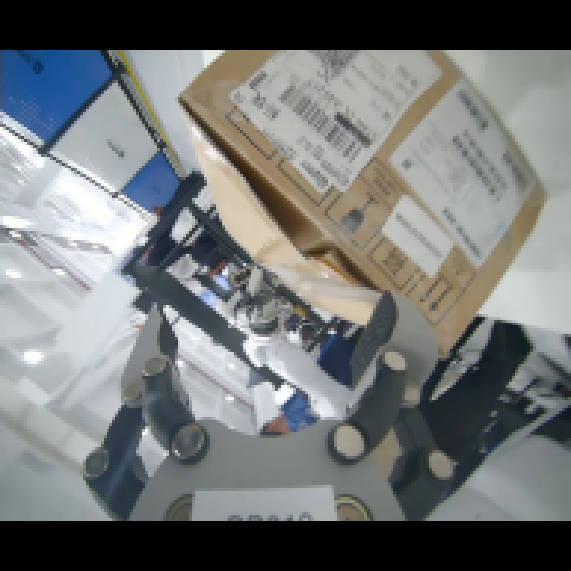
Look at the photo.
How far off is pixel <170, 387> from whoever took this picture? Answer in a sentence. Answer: From where the picture was taken, pixel <170, 387> is about 72 millimeters away.
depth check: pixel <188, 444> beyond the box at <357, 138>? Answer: no
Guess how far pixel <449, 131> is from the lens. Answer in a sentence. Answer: The camera is separated from pixel <449, 131> by 134 millimeters.
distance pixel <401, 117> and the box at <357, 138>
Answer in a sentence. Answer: The distance of pixel <401, 117> from the box at <357, 138> is about 36 millimeters.
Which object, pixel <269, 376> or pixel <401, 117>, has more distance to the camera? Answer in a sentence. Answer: Between pixel <269, 376> and pixel <401, 117>, the one lying at greater depth is pixel <269, 376>.
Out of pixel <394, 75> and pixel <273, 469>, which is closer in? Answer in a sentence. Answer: Of pixel <394, 75> and pixel <273, 469>, the lower depth value goes to pixel <273, 469>.
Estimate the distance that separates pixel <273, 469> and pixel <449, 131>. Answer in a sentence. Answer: Taking depth into account, pixel <273, 469> and pixel <449, 131> are 207 millimeters apart.
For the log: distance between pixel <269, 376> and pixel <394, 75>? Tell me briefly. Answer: Straight-line distance, pixel <269, 376> to pixel <394, 75>: 917 millimeters.
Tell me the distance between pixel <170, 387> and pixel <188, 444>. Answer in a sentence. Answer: The vector from pixel <170, 387> to pixel <188, 444> has a length of 24 millimeters.
